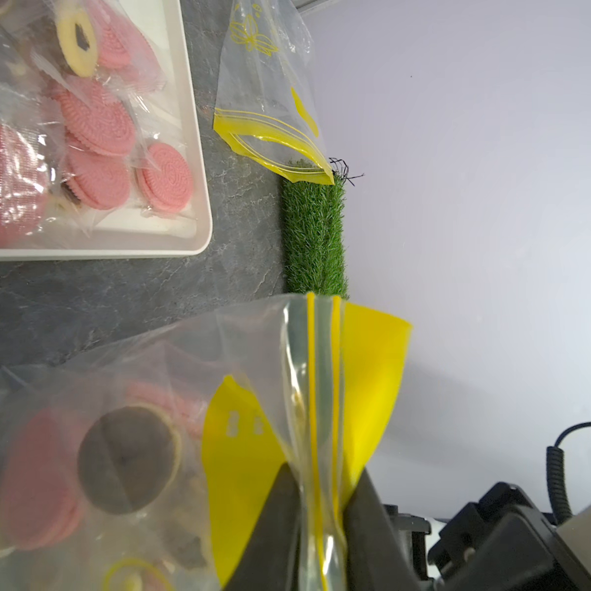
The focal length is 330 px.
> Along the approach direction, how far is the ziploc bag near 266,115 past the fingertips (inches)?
Roughly 12.7 in.
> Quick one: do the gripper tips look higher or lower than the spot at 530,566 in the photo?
Higher.
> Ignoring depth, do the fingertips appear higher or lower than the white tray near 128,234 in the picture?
Lower.
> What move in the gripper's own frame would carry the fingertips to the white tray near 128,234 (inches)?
4.7 in left, 0.9 in up and 5.7 in forward.
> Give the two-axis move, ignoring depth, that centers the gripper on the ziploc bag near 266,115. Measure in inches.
1.9 in left and 3.3 in up.
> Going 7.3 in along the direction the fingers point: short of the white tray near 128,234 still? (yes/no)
No.
